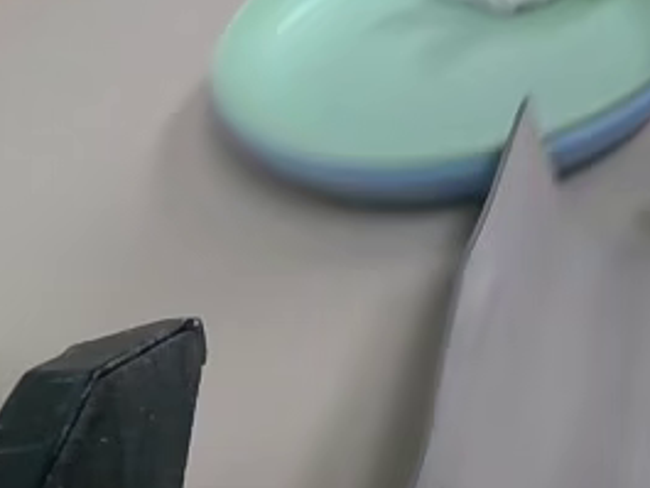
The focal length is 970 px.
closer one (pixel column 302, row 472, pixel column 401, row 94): pixel column 302, row 472
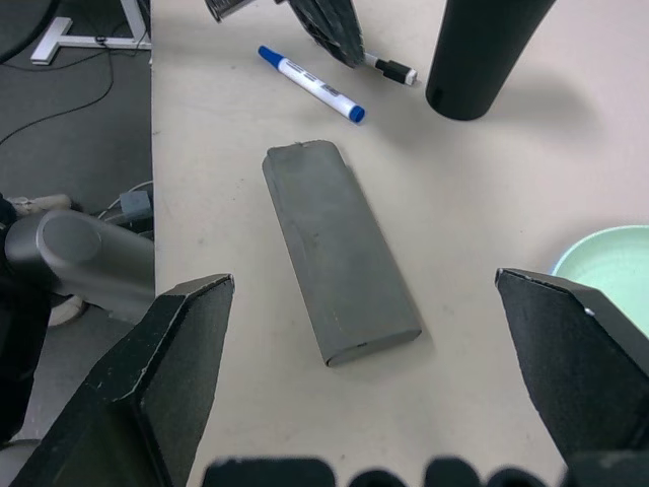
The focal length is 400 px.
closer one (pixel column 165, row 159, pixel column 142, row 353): pixel column 142, row 353
